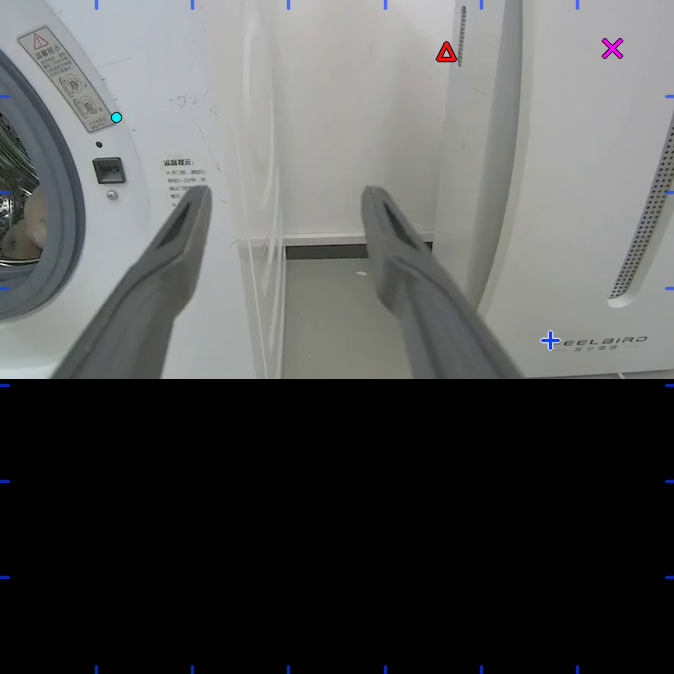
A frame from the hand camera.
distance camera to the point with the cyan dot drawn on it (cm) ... 26.3
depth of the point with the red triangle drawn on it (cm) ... 76.2
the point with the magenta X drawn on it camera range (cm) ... 41.3
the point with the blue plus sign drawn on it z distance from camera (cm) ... 62.0
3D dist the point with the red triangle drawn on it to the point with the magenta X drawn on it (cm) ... 37.7
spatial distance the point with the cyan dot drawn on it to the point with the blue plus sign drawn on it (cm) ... 66.1
